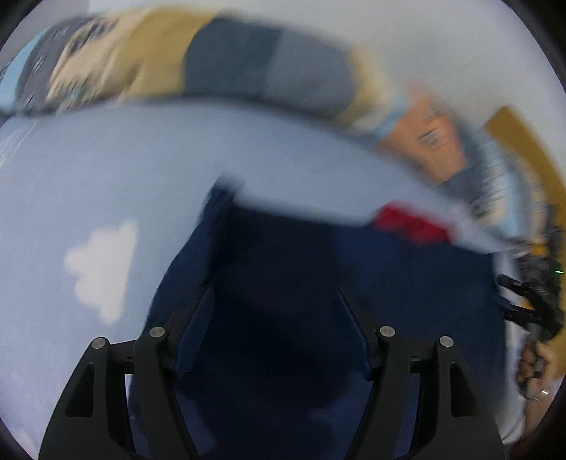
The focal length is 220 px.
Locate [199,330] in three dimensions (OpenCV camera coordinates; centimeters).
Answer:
(-3.6, 4.5, 9.1)

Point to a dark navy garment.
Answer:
[318,283]

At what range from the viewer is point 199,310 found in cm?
9.4

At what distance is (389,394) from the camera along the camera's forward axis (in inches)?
1.72

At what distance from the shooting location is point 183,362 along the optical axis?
2.60 inches

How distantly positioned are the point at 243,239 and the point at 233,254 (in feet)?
0.053

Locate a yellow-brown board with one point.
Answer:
[520,141]

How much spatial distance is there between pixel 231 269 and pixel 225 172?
0.352 feet

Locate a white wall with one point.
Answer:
[442, 42]

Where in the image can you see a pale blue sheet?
(106, 170)

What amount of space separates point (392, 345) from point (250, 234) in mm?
147

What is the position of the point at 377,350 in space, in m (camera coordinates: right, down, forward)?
(0.038, 0.043, 0.066)

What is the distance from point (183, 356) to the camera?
67 mm

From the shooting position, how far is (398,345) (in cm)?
6.4

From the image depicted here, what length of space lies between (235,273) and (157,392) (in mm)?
126

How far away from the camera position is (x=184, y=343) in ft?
0.236

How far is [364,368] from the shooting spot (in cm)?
6.4

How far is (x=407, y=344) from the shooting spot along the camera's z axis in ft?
0.209
